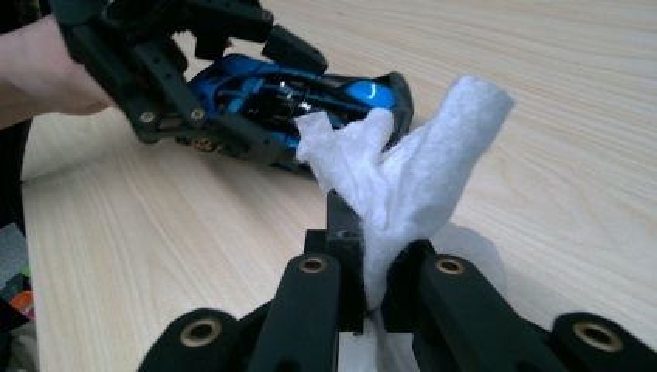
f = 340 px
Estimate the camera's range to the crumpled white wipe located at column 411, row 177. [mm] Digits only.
80
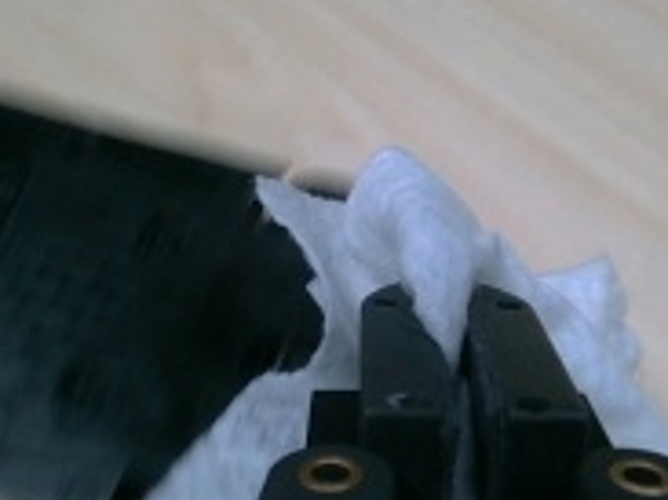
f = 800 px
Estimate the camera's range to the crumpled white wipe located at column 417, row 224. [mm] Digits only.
92
